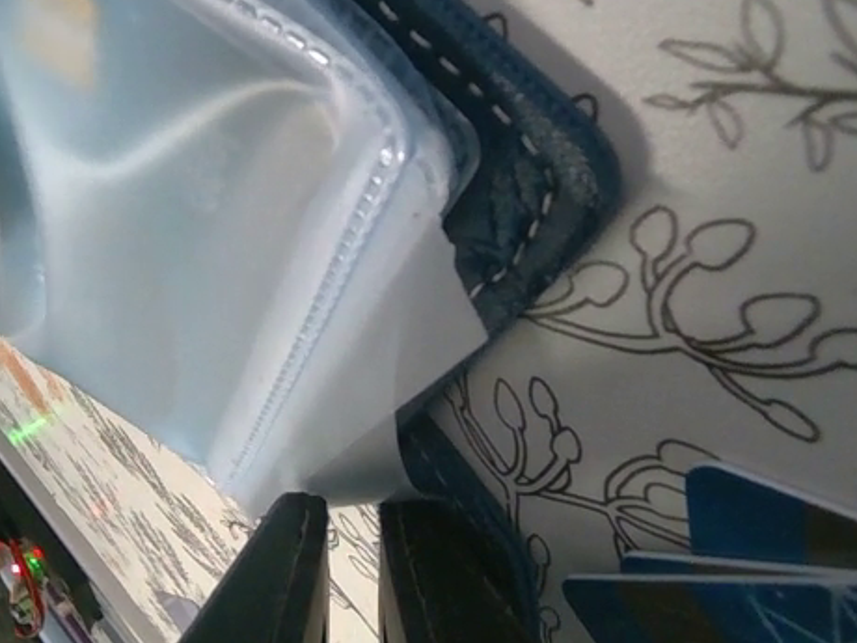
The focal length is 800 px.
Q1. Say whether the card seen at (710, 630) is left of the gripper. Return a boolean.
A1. false

